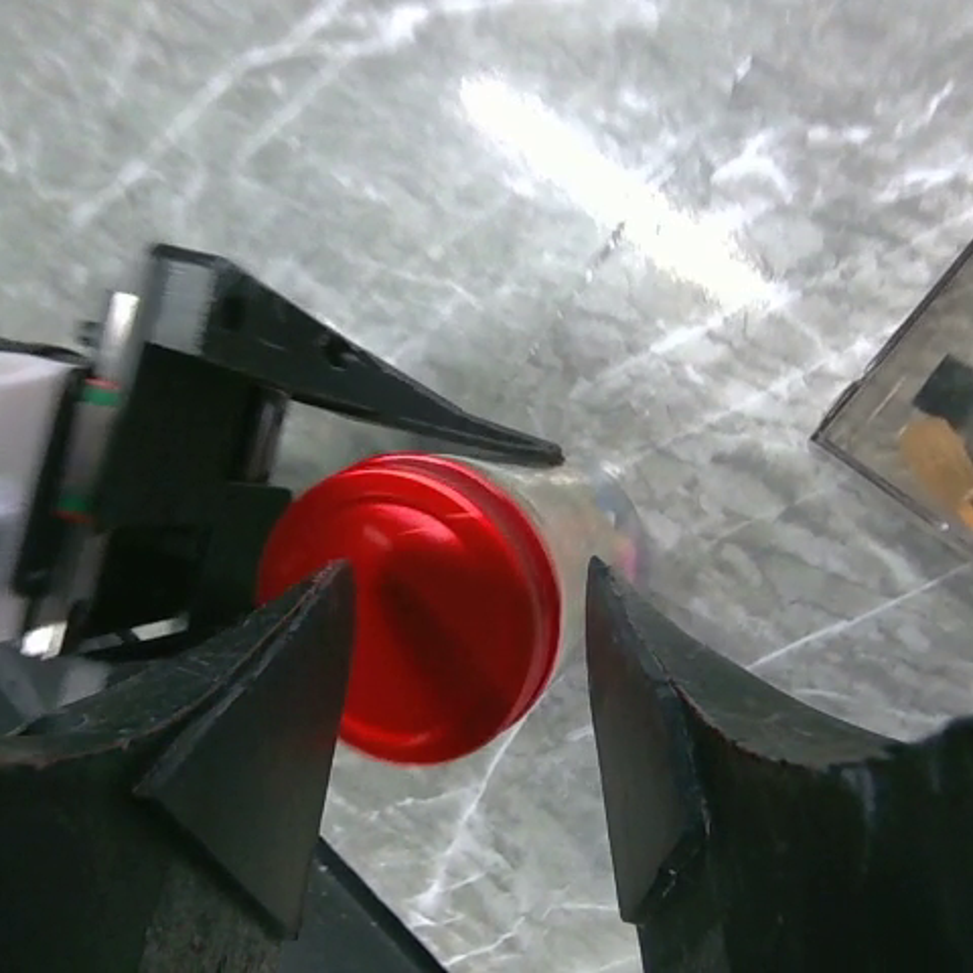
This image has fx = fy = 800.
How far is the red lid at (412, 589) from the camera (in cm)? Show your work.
Actual size ≈ 5.9 cm
Edges: (344, 471), (496, 734)
Size in the image = sqrt((496 - 344)^2 + (734 - 471)^2) = 304 px
Distance = focal length * actual size / size in the image = 800 * 5.9 / 304 = 15.5 cm
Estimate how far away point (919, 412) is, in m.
0.237
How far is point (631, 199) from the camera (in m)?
0.263
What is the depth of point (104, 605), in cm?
18.4
